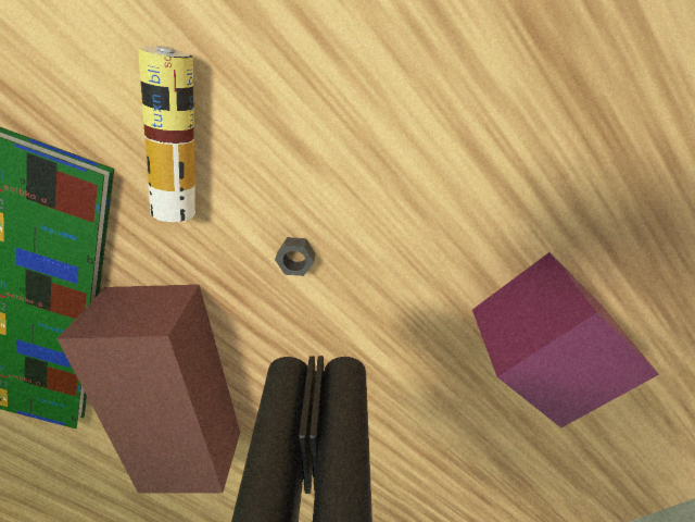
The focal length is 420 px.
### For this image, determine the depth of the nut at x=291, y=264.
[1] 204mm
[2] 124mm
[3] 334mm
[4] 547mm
1

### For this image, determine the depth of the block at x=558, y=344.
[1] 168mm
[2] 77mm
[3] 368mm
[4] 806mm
1

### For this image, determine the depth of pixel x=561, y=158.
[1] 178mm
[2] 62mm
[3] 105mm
1

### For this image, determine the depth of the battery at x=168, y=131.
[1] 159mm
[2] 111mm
1

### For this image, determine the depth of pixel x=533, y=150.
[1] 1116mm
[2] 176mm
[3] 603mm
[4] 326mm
2

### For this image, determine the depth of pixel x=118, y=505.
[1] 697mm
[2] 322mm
2

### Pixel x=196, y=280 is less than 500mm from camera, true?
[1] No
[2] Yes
2

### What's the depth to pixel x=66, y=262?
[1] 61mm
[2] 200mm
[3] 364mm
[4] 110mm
2

